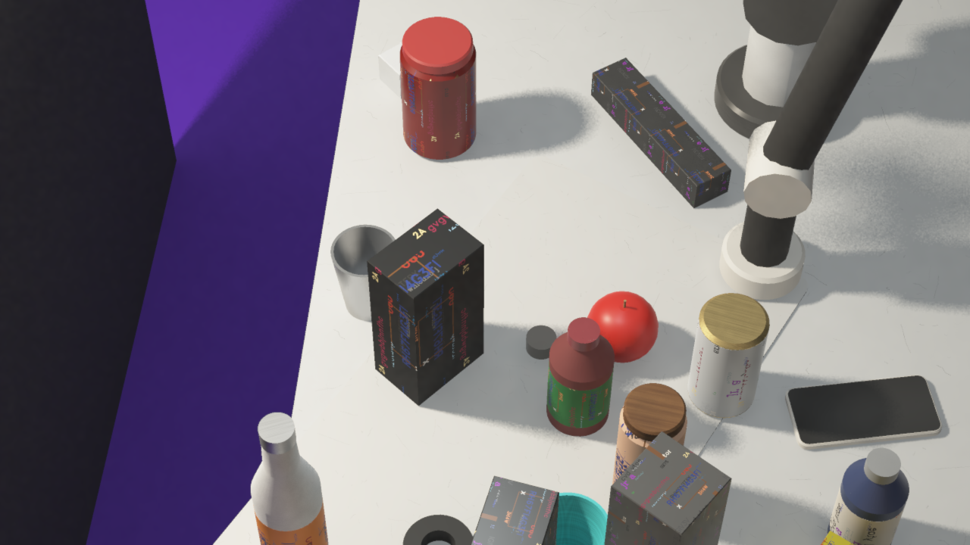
**Determine whether the box seen at (x=427, y=306) is positioned at a distance of less than 3.2 meters from the camera.
1) No 2) Yes**
2

**Of the bottle seen at (x=286, y=489) and the jar seen at (x=438, y=88), which is a longer way from the camera?
1) the jar 2) the bottle**
1

**The can seen at (x=727, y=354) is how far from the camera?
1) 1.67 meters 2) 3.38 meters 3) 0.83 meters 4) 6.84 meters**
1

**Estimate how far from the lens pixel (x=618, y=359) is.
1) 0.56 meters 2) 0.32 meters 3) 1.77 meters 4) 1.00 meters**
3

**How much farther into the scene does pixel (x=444, y=105) lie than pixel (x=662, y=427)?
1) 0.31 meters 2) 0.48 meters 3) 0.74 meters**
1

**Compute the depth of pixel (x=771, y=231) in camera coordinates.
1) 3.18 meters 2) 1.78 meters 3) 5.68 meters**
2

